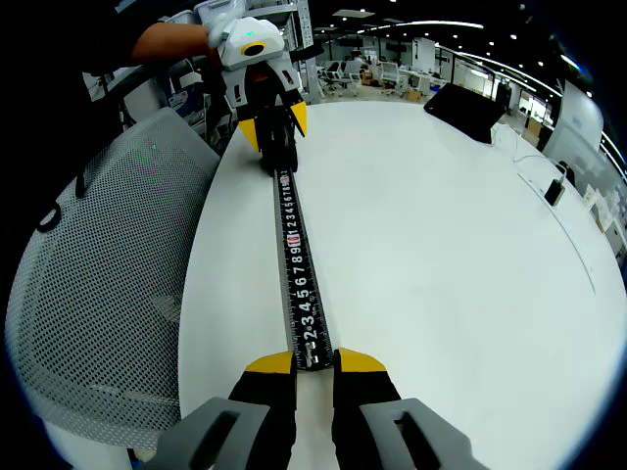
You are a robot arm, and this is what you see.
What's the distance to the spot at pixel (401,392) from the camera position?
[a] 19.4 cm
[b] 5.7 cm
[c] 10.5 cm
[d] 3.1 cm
c
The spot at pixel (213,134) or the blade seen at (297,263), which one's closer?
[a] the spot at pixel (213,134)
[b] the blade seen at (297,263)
b
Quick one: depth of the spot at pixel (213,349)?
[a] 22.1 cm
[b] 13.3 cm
b
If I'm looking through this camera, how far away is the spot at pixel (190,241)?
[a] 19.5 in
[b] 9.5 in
b
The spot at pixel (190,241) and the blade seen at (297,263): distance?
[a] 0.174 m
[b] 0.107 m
a
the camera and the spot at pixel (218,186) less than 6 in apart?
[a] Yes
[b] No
b
